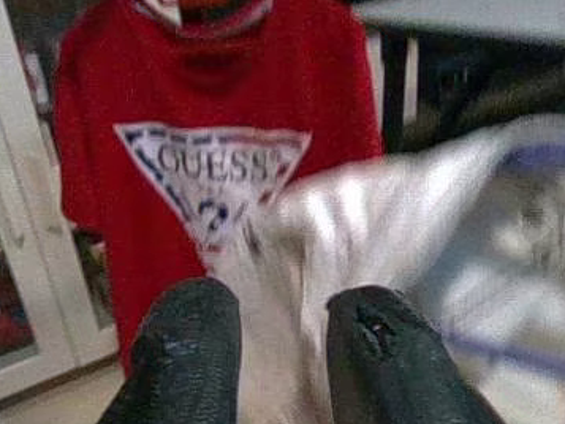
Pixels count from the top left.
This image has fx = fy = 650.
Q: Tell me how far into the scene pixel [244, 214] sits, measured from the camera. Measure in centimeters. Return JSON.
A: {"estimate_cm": 74.5}
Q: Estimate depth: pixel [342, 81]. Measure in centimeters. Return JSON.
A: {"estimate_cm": 66.7}
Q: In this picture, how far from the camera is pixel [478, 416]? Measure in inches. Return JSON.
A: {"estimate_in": 2.6}
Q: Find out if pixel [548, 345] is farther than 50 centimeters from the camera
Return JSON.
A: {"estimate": false}
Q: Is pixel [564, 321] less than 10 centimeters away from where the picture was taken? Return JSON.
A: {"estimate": false}
